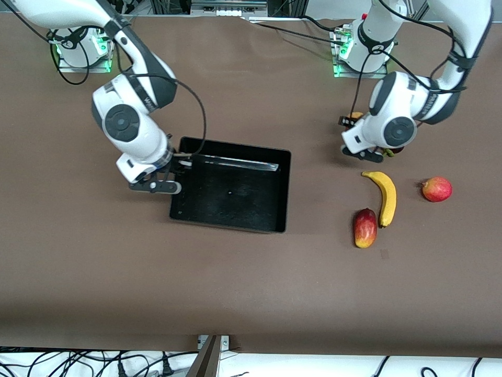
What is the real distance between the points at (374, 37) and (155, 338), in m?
1.160
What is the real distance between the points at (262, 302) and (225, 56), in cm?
87.6
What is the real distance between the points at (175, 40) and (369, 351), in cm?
122.2
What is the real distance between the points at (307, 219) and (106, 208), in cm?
64.1
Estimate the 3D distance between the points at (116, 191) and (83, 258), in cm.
22.8
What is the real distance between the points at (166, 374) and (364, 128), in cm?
84.0
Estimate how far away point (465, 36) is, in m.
0.696
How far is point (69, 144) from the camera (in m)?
1.164
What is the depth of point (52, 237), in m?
1.059
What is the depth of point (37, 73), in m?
1.259
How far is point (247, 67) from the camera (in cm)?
126.0
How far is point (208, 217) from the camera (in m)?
1.026
